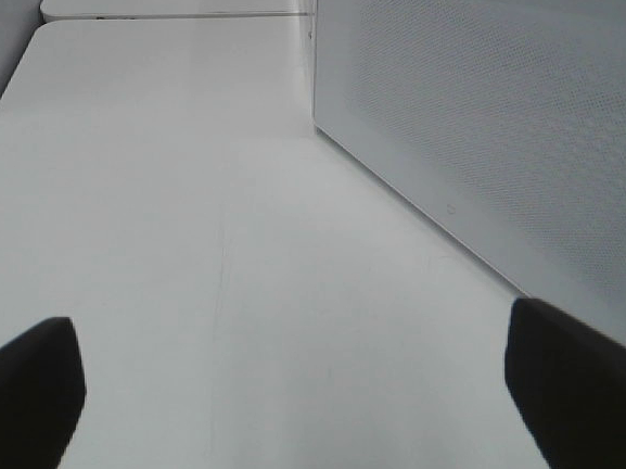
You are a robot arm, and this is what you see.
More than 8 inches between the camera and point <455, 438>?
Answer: Yes
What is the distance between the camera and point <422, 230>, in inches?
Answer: 18.6
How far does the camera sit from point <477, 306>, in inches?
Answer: 16.7
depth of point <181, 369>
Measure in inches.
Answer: 15.3
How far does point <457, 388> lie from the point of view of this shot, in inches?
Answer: 15.1
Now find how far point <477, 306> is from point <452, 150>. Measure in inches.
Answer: 4.8
